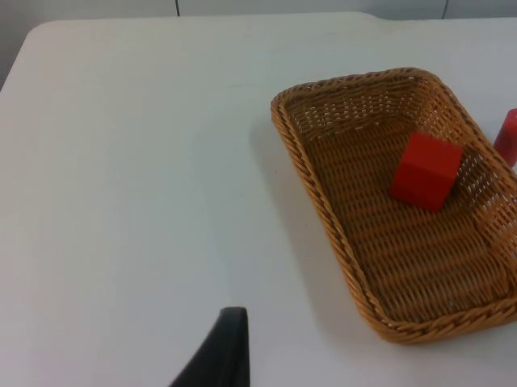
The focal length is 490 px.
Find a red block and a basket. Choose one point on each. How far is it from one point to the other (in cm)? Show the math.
Red block: pixel (430, 163), depth ≈ 45.8 cm
Basket: pixel (431, 277), depth ≈ 44.0 cm
Difference across the image ≈ 10.3 cm
Depth difference = 45.8 − 44.0 = 1.8 cm
Straight-line distance = √(difference across the image² + depth difference²) = √(10.3² + 1.8²) = 10.5 cm
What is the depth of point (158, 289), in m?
0.44
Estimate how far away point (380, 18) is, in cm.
75.4
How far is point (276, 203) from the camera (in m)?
0.51
